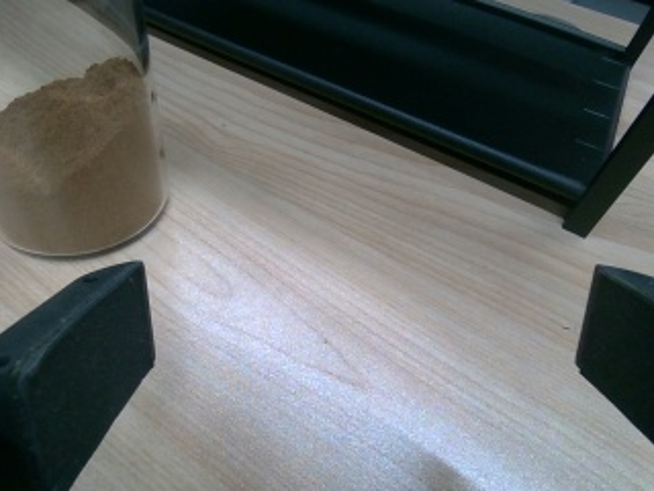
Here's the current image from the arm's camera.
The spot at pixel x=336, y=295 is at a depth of 19 cm.
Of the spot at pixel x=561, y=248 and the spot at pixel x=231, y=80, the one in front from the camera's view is the spot at pixel x=561, y=248.
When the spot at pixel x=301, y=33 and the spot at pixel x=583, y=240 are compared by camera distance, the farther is the spot at pixel x=301, y=33.
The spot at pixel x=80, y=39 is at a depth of 13 cm.
